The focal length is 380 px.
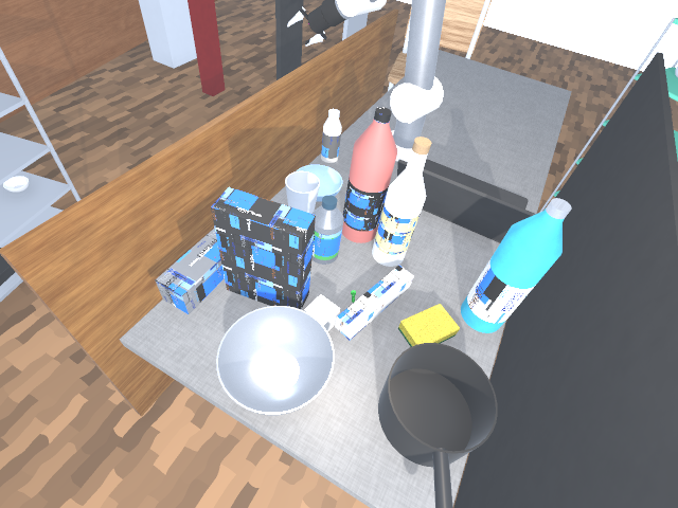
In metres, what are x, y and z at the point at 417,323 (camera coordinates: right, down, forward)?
(0.153, 0.135, 0.742)

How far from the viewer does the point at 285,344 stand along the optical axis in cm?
70.7

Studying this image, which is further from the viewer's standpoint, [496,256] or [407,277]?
[407,277]

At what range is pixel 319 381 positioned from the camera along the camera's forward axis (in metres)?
0.641

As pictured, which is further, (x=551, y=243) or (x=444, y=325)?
(x=444, y=325)

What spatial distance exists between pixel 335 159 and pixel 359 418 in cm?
71.3

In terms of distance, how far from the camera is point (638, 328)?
69.5cm

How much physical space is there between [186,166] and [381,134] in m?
0.521

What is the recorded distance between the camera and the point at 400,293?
0.813 meters

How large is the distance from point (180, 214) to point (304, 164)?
66.6cm

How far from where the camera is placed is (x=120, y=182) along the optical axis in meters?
0.803

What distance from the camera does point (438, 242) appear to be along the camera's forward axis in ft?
3.064

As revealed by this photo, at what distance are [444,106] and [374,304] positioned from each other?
0.964 meters

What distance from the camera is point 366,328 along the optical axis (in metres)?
0.756

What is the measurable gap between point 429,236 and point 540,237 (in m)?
0.363

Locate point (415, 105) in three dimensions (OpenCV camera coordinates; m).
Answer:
(0.201, -0.389, 1.000)

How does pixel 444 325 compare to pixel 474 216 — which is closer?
pixel 444 325

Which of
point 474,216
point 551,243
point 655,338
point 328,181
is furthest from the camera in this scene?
point 328,181

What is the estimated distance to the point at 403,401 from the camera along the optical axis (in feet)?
2.180

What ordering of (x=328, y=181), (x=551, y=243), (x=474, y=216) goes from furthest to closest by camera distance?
(x=328, y=181) → (x=474, y=216) → (x=551, y=243)

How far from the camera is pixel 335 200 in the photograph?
0.753 m

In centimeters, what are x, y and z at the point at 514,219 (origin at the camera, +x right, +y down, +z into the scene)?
(37.2, -7.3, 81.1)

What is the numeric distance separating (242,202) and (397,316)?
385 millimetres
